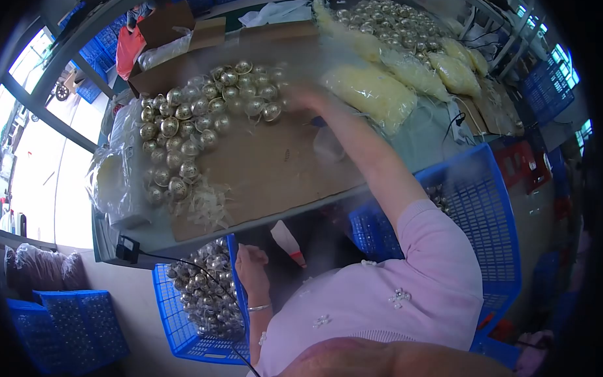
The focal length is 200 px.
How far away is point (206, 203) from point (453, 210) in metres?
1.03

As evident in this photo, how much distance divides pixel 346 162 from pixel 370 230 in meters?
0.51

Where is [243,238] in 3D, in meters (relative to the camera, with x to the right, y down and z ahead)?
(-0.200, 0.173, 0.662)

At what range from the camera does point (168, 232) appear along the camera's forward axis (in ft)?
1.48

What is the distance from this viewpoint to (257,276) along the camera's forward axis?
0.41m

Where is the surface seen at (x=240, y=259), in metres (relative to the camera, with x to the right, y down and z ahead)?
(-0.135, 0.158, 0.415)

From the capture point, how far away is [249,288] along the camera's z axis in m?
0.39

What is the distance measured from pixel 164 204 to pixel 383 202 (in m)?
0.54

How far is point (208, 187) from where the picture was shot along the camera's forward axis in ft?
1.53

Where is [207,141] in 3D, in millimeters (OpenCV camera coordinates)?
(-243, -121, 471)

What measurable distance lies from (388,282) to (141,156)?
670 mm

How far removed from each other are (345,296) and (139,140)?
64.8 centimetres

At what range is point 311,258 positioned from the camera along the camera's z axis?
633 millimetres

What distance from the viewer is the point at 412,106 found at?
0.56 m

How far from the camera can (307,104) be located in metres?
0.43

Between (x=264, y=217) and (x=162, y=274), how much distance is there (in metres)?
0.78

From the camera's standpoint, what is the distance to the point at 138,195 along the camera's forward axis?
0.41m

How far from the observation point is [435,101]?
1.917 feet
